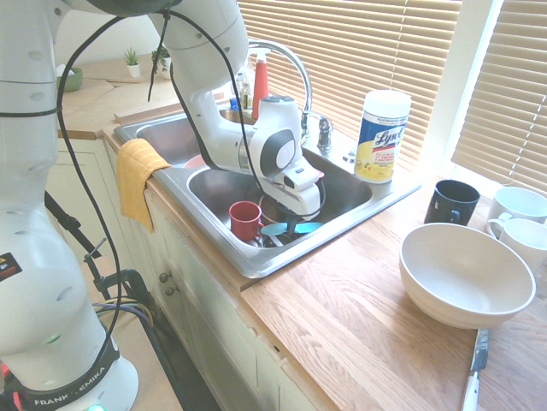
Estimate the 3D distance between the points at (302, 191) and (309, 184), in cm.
2.1
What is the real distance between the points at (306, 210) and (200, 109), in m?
0.304
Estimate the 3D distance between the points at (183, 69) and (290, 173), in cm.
31.6
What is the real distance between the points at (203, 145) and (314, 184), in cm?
24.1
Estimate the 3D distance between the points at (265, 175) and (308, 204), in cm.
13.7
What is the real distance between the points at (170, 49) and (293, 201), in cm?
42.0
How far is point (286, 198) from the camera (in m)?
0.777
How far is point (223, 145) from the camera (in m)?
0.630
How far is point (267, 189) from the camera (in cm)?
83.3
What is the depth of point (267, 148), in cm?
59.4
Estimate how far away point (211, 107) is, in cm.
60.1
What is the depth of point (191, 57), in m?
0.424
